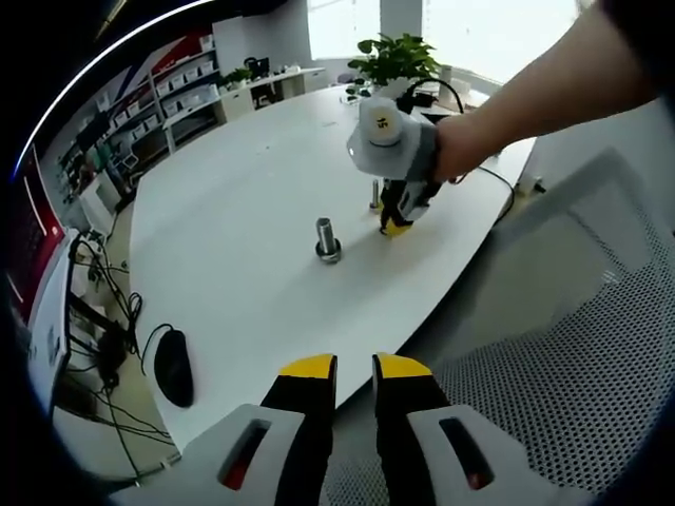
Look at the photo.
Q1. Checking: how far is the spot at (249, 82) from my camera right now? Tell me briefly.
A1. Depth: 2464 mm.

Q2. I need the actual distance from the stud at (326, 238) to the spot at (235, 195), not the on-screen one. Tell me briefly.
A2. I get 293 mm.

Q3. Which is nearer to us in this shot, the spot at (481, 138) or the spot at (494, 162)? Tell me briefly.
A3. It's the spot at (481, 138).

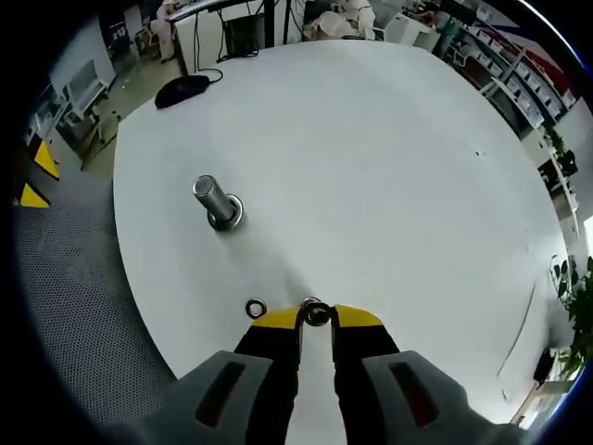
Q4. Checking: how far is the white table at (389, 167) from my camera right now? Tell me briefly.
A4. Depth: 224 mm.

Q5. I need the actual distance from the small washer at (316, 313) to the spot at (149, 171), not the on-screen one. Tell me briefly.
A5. I get 265 mm.

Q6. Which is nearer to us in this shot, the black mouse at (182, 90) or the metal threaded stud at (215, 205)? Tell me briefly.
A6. It's the metal threaded stud.

